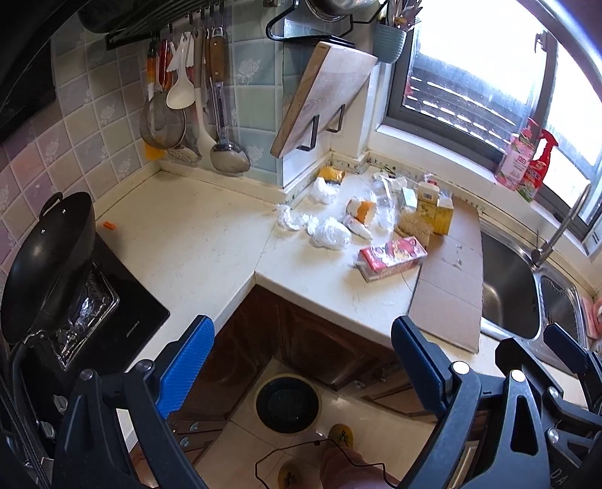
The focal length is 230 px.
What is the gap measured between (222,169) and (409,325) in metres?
0.533

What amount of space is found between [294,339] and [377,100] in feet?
2.445

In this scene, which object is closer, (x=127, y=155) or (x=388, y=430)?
(x=127, y=155)

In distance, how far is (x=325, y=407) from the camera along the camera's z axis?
33.49 inches

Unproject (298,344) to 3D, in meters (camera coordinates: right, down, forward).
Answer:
(-0.005, 0.254, 0.624)

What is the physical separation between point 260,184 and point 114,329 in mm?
444

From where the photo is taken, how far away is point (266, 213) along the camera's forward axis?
0.518 metres

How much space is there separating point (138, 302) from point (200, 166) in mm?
403

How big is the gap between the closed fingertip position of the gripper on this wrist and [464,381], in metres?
0.094

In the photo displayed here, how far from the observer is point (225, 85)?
0.366 meters

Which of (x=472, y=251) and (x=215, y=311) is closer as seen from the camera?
(x=215, y=311)

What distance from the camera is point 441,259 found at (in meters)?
0.438

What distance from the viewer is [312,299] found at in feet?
1.253

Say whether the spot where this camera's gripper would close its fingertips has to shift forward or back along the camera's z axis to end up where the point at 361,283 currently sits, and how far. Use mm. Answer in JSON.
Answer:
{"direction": "forward", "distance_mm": 273}

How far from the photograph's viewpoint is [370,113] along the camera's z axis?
579mm

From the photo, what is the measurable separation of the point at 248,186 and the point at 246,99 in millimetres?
217

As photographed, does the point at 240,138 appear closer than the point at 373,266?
No

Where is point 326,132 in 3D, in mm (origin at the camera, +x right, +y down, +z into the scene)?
(74, -341, 583)

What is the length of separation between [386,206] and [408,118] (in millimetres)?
434

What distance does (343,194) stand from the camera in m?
0.577

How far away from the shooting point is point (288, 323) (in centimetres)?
53.9

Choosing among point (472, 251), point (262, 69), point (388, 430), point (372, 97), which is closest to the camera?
point (262, 69)

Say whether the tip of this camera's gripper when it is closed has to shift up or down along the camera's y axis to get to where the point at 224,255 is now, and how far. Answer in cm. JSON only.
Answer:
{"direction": "up", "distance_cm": 3.2}

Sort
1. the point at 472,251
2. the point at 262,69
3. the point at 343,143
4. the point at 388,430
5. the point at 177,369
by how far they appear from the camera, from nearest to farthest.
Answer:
the point at 177,369 < the point at 262,69 < the point at 472,251 < the point at 343,143 < the point at 388,430

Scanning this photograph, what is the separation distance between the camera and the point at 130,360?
27.8 centimetres

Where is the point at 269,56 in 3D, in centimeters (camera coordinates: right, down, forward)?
(-5.3, -34.8, 29.7)

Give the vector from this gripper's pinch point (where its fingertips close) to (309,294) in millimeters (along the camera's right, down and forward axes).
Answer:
(17, 32, 257)
